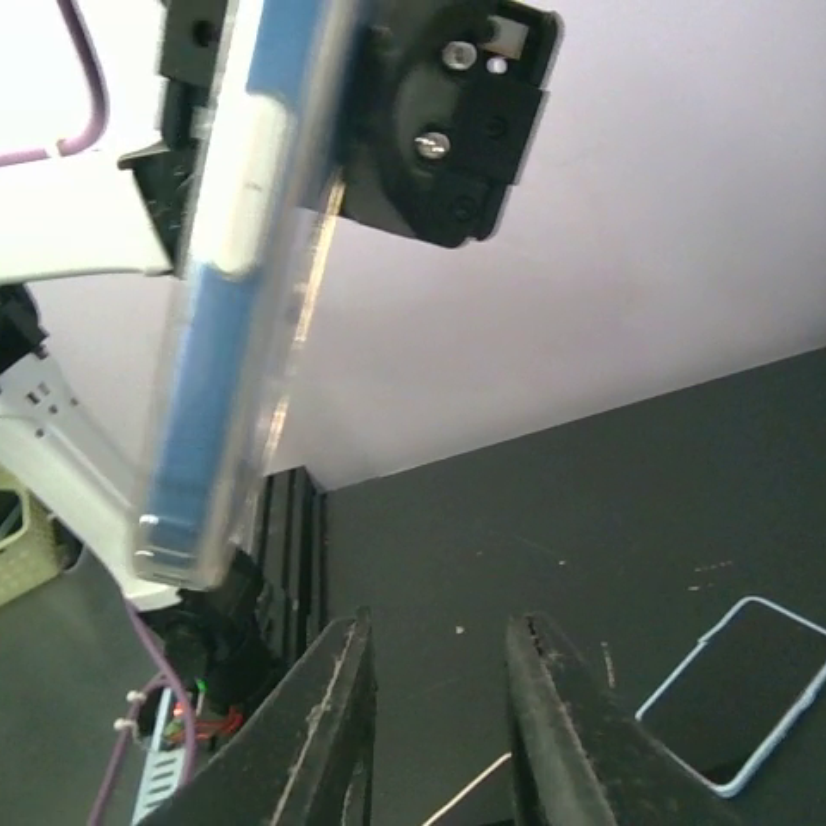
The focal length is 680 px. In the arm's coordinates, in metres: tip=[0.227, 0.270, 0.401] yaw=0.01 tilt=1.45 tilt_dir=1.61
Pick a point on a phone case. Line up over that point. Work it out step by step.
Phone case: at (775, 735)
Where the gripper would land: below the picture
Error right in the picture ≈ 0.137 m
Error up in the picture ≈ 0.196 m
Picture right, in the arm's axes = (cos(yaw), sin(yaw)) = (cos(0.01), sin(0.01)) = (1.000, 0.010)
Picture up, in the arm's axes = (-sin(yaw), cos(yaw)) = (-0.010, 1.000)
Move = error right × picture right + error up × picture up = 0.137 × (1.000, 0.010) + 0.196 × (-0.010, 1.000) = (0.135, 0.197) m
Target = tip + move = (0.227, 0.270) + (0.135, 0.197) = (0.362, 0.467) m
Distance to move = √(0.135² + 0.197²) = 0.239 m
Lined up before moving (within 0.02 m)? 0.239 ≥ 0.02, so no
